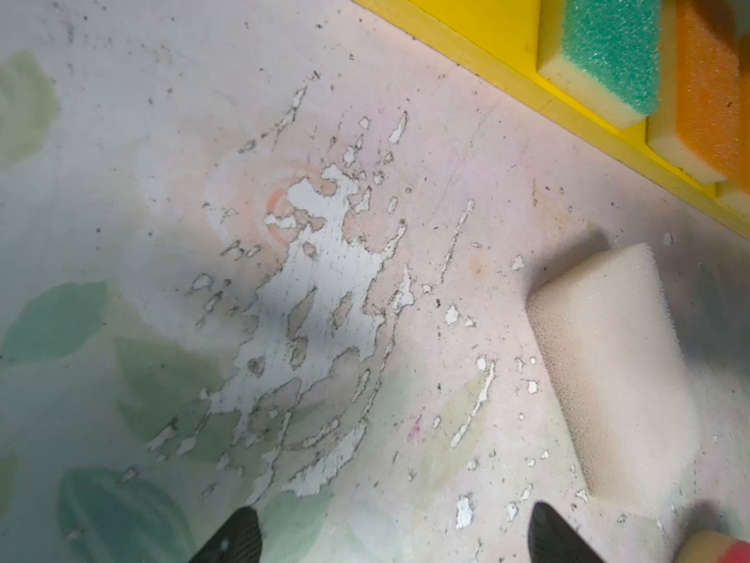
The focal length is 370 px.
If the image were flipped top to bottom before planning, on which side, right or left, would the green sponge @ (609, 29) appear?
right

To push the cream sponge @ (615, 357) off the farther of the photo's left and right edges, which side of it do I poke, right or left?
right

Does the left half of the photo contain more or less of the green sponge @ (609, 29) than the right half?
less

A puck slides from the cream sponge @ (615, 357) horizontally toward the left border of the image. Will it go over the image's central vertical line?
yes

